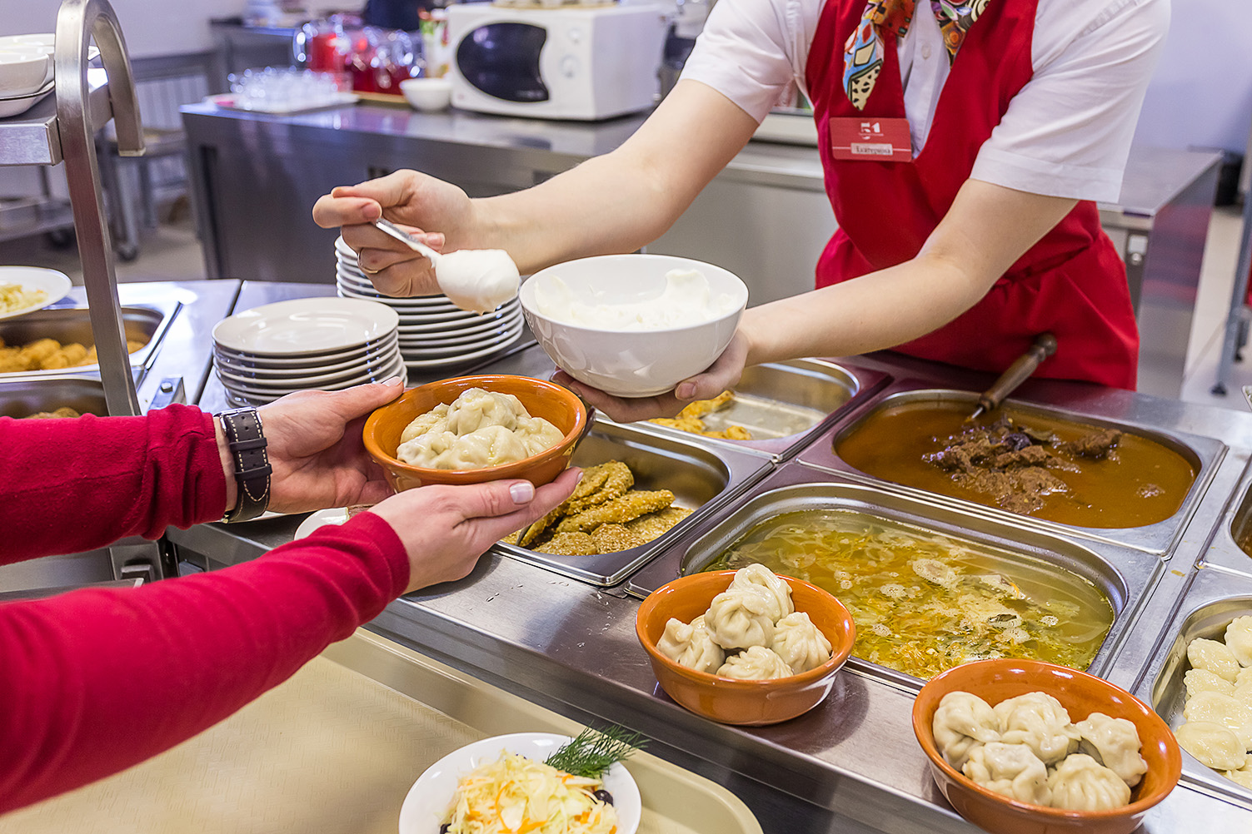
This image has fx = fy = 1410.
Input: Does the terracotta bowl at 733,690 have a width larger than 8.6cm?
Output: yes
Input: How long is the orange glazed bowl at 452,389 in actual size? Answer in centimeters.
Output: approx. 16.4cm
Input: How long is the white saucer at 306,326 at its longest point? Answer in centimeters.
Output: approx. 18.1cm
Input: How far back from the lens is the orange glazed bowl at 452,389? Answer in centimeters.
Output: approx. 106.7cm
